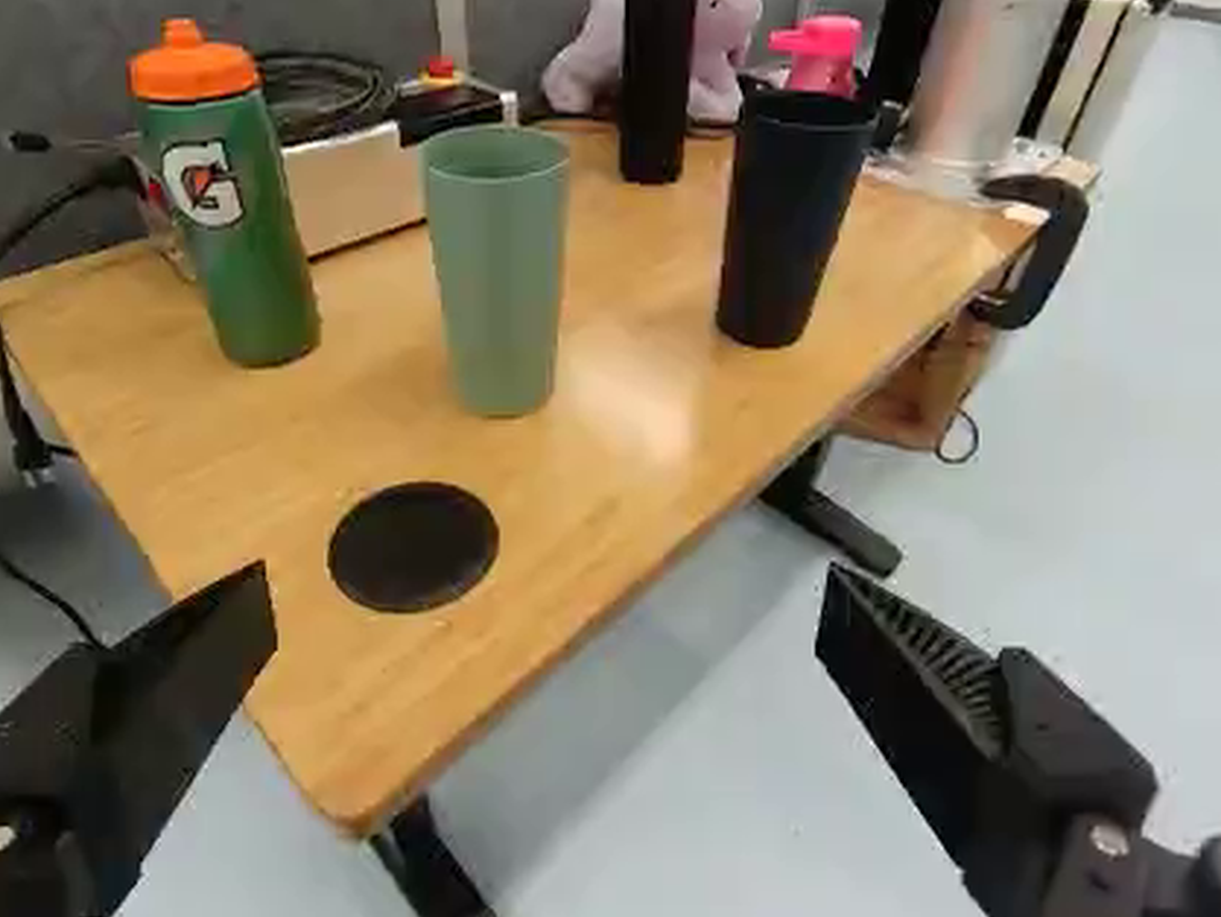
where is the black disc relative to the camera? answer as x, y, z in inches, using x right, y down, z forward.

(-2.8, 2.6, 14.9)

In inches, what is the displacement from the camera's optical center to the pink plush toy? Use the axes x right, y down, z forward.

(8.4, -18.8, 32.5)

